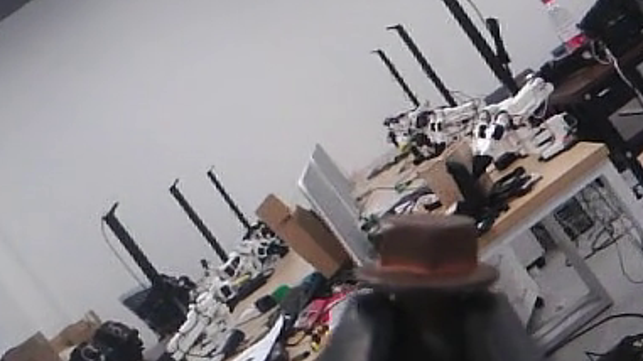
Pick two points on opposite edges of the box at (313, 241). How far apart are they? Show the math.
Actual size ≈ 28.3 cm
Opposite edges: (267, 196), (340, 268)
Apparent size = √((340 - 267)² + (268 - 196)²) = 103 px
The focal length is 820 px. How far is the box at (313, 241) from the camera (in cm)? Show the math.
Distance from the camera = focal length · actual size / apparent size = 820 · 28.3 / 103 = 225.3 cm
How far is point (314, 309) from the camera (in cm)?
208.4
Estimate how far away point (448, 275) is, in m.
0.11
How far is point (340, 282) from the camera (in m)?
2.18
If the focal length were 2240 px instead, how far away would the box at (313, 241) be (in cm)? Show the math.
Distance from the camera = focal length · actual size / apparent size = 2240 · 28.3 / 103 = 615.5 cm
